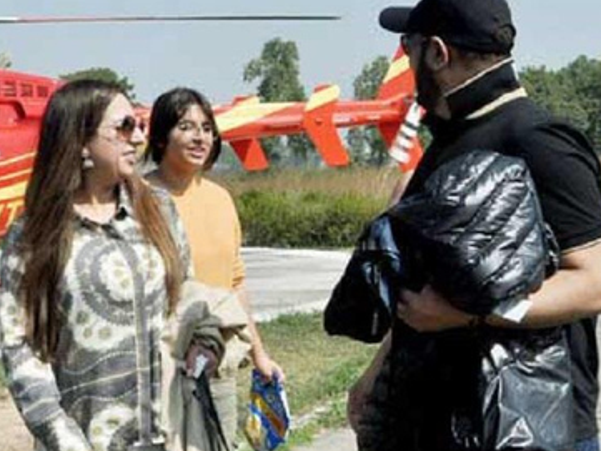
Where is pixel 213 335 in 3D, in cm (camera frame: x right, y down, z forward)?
(-24, 31, 337)

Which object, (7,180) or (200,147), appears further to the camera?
(7,180)

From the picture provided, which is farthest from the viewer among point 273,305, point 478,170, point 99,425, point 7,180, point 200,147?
point 7,180

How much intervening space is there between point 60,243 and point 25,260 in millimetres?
102

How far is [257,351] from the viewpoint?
12.6 ft

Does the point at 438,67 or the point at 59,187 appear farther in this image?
the point at 59,187

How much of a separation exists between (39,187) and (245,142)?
50.2ft

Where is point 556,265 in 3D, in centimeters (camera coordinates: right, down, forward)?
(53, 8, 249)

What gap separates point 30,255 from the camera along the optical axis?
318cm

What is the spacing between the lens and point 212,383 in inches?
145

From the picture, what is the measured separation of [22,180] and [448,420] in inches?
512

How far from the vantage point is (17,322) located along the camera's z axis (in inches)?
125

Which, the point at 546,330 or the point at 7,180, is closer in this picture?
the point at 546,330

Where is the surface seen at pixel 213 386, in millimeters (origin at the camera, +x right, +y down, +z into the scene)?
(-271, 504, 3754)

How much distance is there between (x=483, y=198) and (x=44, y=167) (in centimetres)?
144

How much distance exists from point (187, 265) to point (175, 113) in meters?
0.85

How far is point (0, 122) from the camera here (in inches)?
587

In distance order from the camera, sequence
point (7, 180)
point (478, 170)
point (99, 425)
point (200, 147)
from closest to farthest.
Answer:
point (478, 170) → point (99, 425) → point (200, 147) → point (7, 180)

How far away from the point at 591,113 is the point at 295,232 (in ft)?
172

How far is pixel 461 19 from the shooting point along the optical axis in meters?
2.51

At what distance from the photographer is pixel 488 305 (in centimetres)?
229

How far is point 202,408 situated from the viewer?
3322 mm

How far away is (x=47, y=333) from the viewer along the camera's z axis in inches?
126
